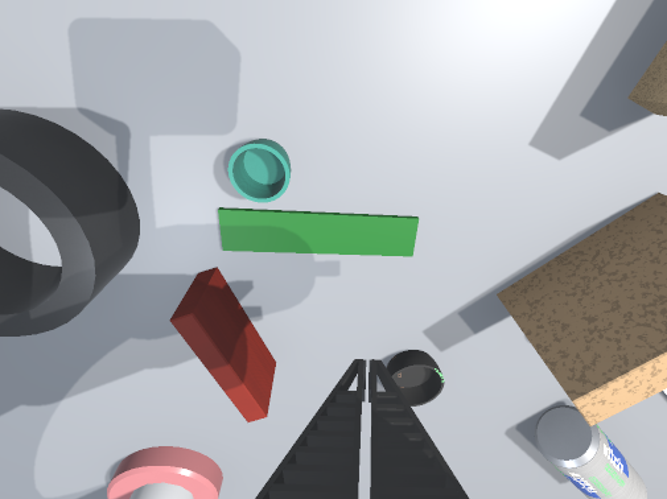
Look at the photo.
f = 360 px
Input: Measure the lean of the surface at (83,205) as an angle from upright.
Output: Roughly 0°
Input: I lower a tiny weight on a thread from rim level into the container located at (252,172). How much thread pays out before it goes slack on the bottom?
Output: Roughly 2.0 cm
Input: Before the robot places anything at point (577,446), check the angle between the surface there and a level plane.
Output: Roughly 90°
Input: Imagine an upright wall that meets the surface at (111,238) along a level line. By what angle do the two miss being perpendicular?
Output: Roughly 90°
